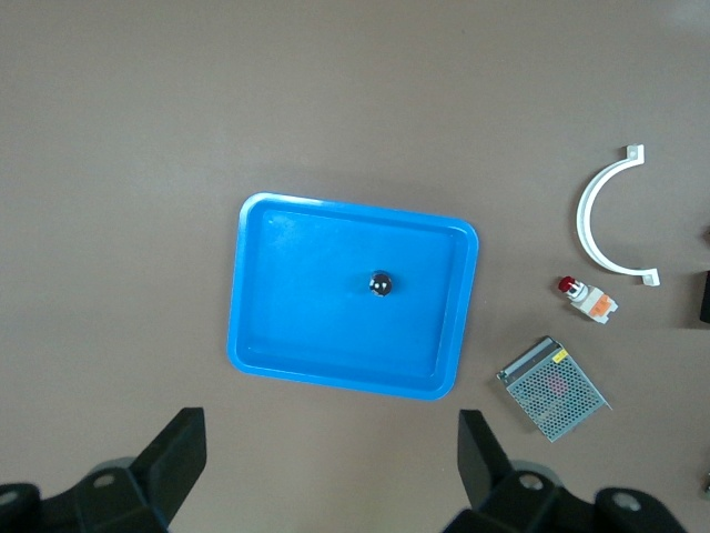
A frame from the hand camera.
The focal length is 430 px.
Between the spot at pixel (536, 494) and the blue tray near (346, 322), the more distant from the lens is the blue tray near (346, 322).
The camera is separated from the spot at pixel (128, 412) by 66 centimeters.
The camera is separated from the spot at pixel (308, 474) by 67 centimeters.
A string stretched from the blue tray near (346, 322) to the spot at pixel (405, 252) would measure 13 centimeters.
Measured from the camera, the spot at pixel (53, 227) is 63 centimeters away.
